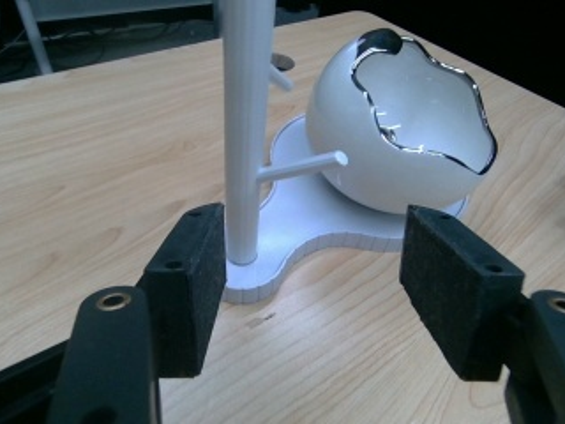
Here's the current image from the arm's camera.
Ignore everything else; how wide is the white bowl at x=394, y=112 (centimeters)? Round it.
Looks like 12 centimeters.
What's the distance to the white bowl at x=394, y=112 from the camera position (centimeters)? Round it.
Looks like 31 centimeters.
